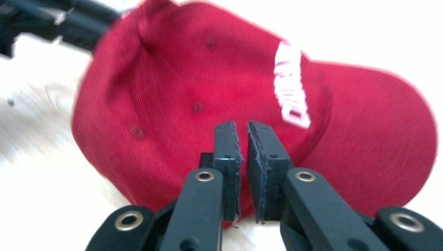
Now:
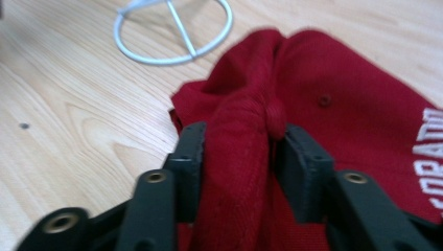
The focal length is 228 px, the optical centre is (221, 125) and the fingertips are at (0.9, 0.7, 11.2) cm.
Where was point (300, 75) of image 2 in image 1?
[192, 30]
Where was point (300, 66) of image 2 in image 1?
[191, 23]
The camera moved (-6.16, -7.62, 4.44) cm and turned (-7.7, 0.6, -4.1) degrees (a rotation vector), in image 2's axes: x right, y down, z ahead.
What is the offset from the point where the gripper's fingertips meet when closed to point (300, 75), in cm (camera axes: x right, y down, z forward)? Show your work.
Match in image 1: (192, 30)
Lens distortion: small
Corrected for the turn = (192, 30) rotated by (7.7, -0.6, 4.1) degrees = (196, -11)
Shift in x = 196 - 300 = -104 px
Pixels from centre = 196 - 221 = -25 px
Depth = (focal length * move right - pixels from centre * move ahead) / shift = (228 * (-6.16) - (-25) * 4.44) / (-104) = (-1404.48 - (-111)) / (-104) = -1293.48 / (-104) = 12.4 cm
Right of the camera = (x - centre x) * depth / focal length = (300 - 221) * 12.4 / 228 = 4.3 cm
Down from the camera = (y - centre y) * depth / focal length = (75 - 125) * 12.4 / 228 = -2.7 cm
Offset = (right, down, depth) - fingertips = (4.3, -2.7, 12.4) - (0.9, 0.7, 11.2) = (3.4, -3.4, 1.2) cm
Between the fingers? no
